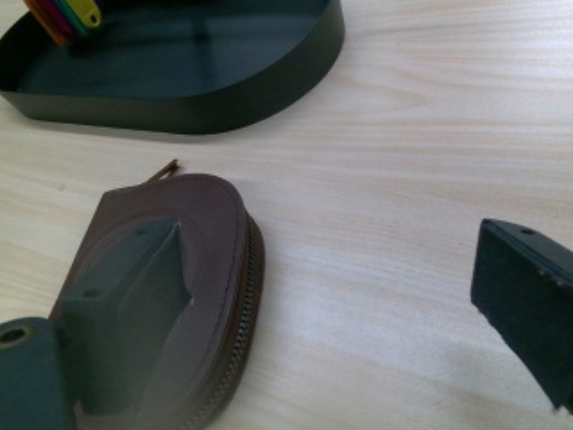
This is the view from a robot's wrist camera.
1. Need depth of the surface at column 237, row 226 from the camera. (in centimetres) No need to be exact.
16 centimetres
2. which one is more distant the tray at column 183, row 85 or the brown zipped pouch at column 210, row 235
the tray
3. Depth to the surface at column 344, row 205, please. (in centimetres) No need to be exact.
18 centimetres
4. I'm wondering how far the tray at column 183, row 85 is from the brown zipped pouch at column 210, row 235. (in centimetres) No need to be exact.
15 centimetres
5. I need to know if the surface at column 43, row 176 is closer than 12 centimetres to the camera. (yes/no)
no
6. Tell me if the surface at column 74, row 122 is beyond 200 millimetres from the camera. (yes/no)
yes
